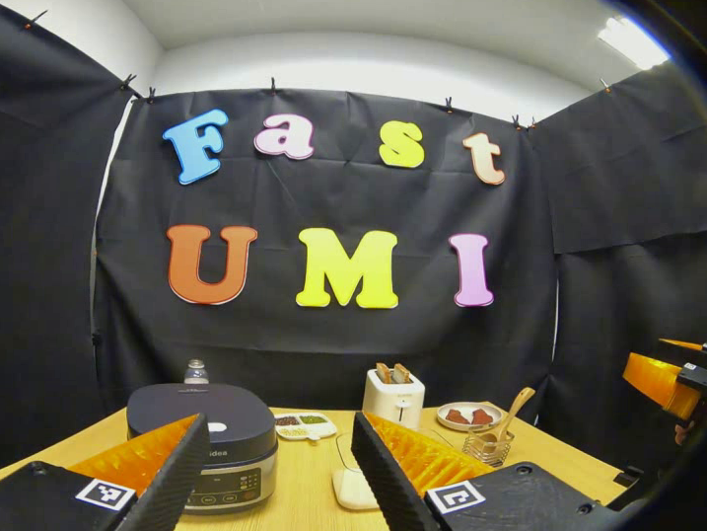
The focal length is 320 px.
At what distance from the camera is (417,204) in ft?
3.555

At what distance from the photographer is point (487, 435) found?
444 millimetres

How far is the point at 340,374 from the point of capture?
36.49 inches

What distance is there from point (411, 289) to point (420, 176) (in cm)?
46.6

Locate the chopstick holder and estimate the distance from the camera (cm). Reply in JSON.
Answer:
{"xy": [486, 446], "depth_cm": 41.6}

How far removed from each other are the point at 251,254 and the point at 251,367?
0.411 metres

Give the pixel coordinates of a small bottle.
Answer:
(196, 372)

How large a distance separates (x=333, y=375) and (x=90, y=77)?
1.643m

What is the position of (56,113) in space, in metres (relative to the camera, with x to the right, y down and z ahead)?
(-1.014, -0.672, 0.613)

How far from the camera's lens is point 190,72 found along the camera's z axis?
110.1 cm

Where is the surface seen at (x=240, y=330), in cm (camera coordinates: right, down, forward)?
(-34.7, 22.8, 90.9)

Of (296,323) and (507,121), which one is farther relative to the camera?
(507,121)

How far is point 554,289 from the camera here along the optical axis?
1022 mm

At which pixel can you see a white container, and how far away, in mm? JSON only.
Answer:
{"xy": [353, 489], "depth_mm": 394}

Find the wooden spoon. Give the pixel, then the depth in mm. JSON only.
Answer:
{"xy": [516, 406], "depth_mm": 443}

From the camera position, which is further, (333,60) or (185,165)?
(333,60)

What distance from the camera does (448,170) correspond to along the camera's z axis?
110.9 centimetres

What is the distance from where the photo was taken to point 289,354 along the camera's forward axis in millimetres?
919

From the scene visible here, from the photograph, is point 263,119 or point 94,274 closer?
point 94,274

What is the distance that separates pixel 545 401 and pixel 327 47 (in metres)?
2.025

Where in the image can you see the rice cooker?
(206,446)

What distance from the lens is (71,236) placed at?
0.753 meters

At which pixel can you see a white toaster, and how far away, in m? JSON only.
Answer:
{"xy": [393, 395], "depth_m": 0.601}
